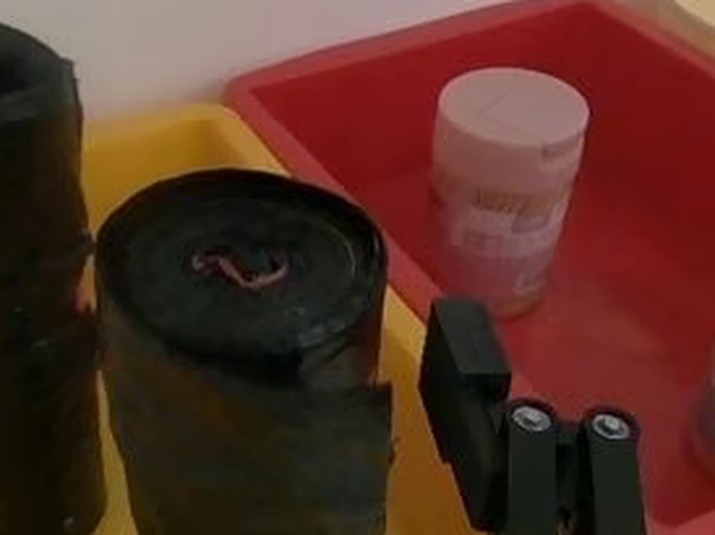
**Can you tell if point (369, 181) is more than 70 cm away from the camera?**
Nope

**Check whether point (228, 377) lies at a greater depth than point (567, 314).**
Nope

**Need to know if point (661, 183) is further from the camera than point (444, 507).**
Yep

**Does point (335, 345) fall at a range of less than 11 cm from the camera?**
Nope

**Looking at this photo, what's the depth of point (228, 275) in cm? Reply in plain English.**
Roughly 16.7 cm from the viewpoint.

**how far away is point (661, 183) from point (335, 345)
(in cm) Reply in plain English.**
My estimate is 33.4 cm.

